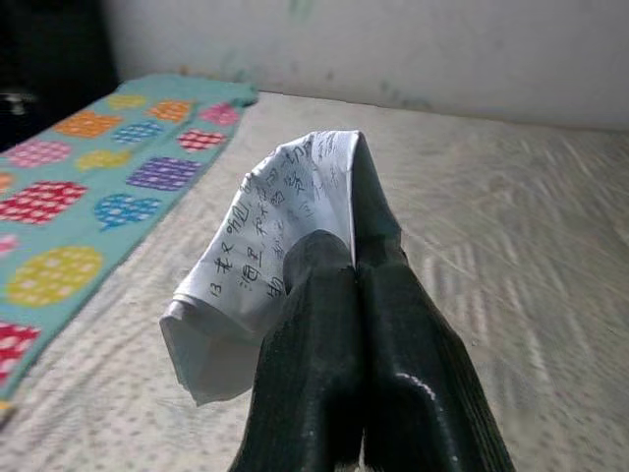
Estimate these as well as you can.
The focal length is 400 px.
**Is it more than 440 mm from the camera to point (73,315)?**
yes

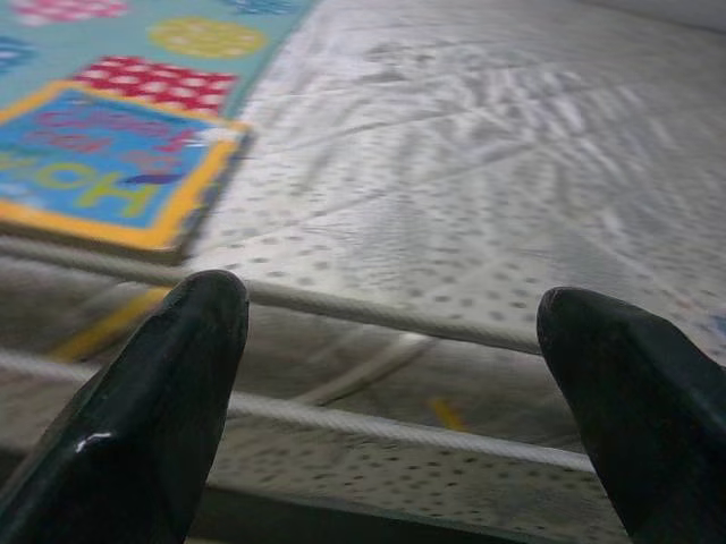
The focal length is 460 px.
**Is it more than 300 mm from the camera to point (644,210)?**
yes

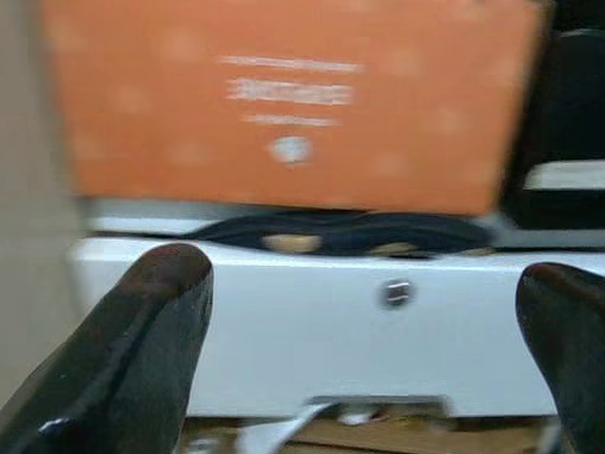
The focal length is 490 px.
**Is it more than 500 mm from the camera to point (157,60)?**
no

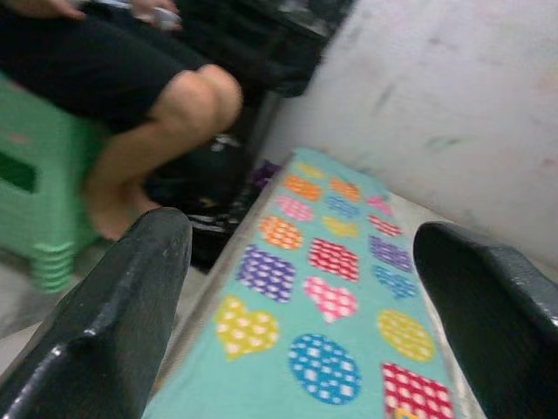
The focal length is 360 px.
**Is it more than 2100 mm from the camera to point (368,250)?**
no

